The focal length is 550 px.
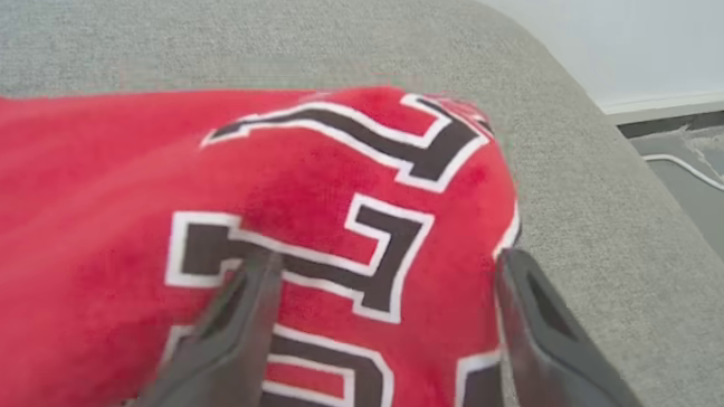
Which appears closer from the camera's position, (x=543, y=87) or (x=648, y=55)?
(x=543, y=87)

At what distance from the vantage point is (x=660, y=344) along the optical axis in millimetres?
161

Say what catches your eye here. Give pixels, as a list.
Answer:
- red garment [27, 276]

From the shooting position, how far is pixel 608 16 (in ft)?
1.620

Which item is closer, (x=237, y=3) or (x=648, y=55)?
(x=237, y=3)

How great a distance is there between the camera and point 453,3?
27.3cm

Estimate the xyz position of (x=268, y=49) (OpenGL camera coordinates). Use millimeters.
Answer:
(-34, 56, -212)

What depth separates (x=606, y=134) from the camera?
0.768 feet

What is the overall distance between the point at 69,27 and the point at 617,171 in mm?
208

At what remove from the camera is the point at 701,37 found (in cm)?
55.7

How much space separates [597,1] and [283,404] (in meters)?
0.487

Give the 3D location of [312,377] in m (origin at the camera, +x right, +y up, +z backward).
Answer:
(-0.010, -0.034, -0.105)

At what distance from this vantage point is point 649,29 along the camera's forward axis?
523 millimetres

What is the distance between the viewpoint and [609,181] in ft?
0.688

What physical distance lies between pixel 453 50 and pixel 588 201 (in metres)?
0.090

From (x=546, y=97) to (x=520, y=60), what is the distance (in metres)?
0.025

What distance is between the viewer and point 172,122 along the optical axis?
4.71 inches

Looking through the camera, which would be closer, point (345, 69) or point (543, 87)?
point (345, 69)
